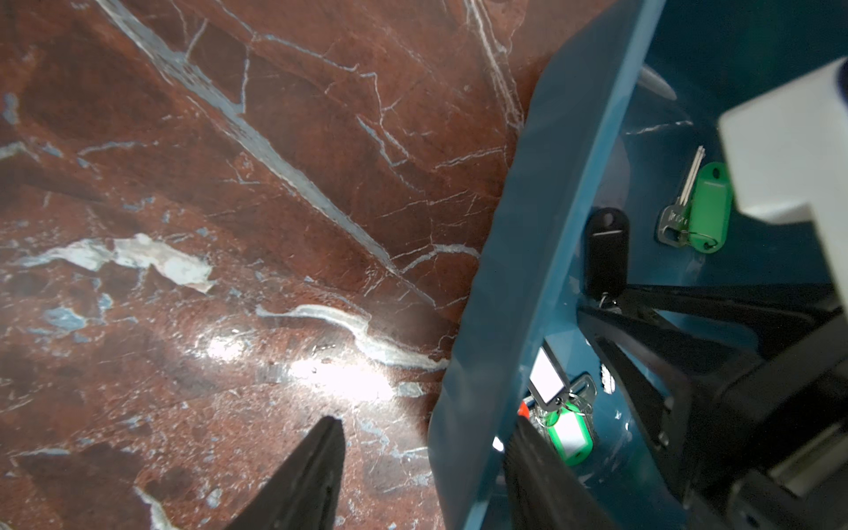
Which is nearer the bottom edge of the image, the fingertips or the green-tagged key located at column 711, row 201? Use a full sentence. The fingertips are nearer the bottom of the image than the green-tagged key located at column 711, row 201.
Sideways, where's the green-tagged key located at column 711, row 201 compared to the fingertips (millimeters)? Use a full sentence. The TCP must translate sideways to align with the green-tagged key located at column 711, row 201, by 162 mm right.
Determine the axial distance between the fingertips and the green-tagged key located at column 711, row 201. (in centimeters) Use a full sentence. Moving straight along its axis, the tool tip reaches the level of the green-tagged key located at column 711, row 201 after 10.1 cm.
